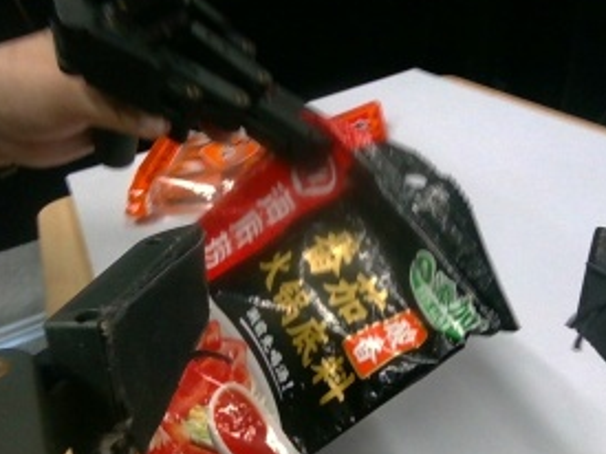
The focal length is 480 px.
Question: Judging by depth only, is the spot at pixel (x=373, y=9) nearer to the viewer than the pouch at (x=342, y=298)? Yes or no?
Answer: No.

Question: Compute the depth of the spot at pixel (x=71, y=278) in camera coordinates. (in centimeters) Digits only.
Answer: 42.1

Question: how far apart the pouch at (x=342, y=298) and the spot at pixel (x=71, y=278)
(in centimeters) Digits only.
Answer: 30.5

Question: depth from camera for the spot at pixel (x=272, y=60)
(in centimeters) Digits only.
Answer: 131.9

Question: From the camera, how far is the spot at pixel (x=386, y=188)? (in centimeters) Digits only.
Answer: 20.5

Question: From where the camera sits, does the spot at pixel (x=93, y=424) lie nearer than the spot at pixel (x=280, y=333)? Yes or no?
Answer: Yes.

